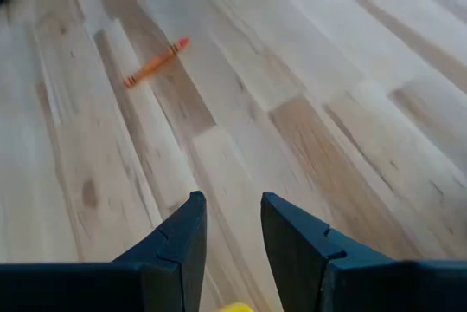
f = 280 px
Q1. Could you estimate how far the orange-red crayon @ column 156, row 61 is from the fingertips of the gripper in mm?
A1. Around 264 millimetres.

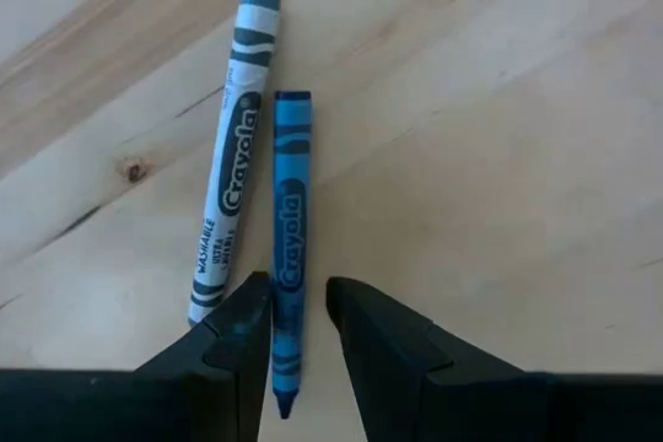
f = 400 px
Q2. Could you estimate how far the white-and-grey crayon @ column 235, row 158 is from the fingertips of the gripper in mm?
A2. Around 44 millimetres.

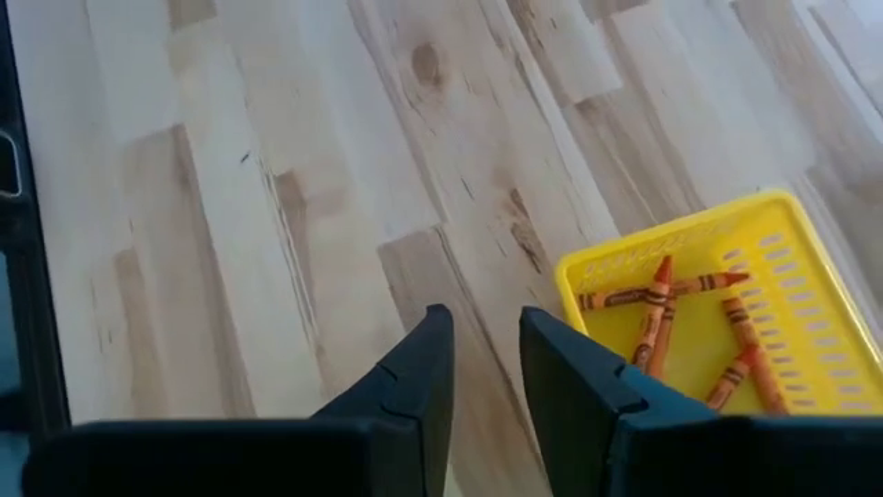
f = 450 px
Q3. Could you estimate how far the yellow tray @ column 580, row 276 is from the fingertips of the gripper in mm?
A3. Around 108 millimetres.

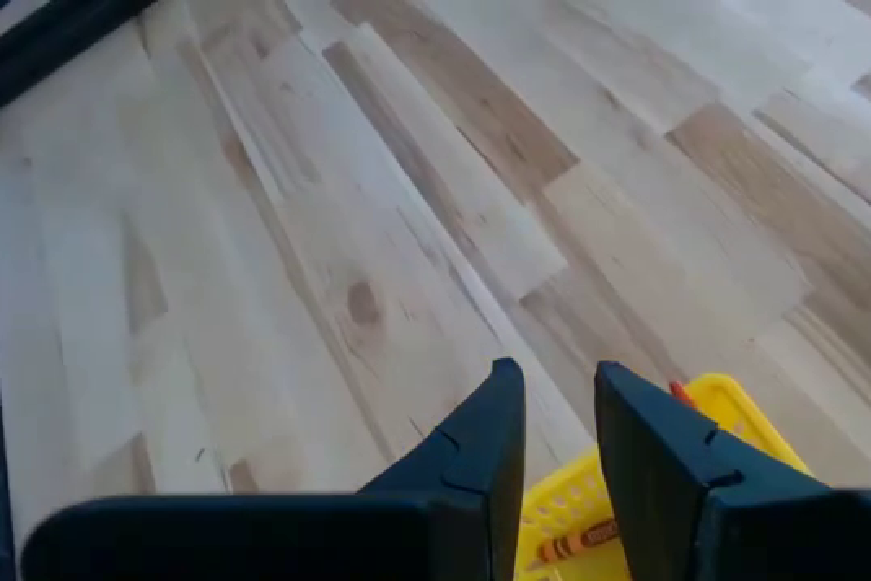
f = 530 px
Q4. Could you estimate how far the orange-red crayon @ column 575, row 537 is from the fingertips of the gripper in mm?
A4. Around 142 millimetres.

